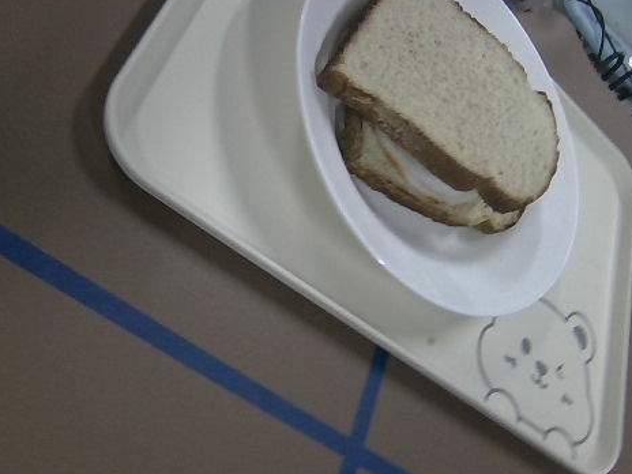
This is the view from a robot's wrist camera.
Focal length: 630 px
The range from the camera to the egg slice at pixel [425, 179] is 35 cm.
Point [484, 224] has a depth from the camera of 38 cm.
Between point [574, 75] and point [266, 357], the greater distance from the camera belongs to point [574, 75].
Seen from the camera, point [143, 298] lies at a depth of 26 cm.
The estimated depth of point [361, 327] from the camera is 32 cm.
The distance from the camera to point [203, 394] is 27 cm.
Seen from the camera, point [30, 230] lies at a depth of 24 cm.
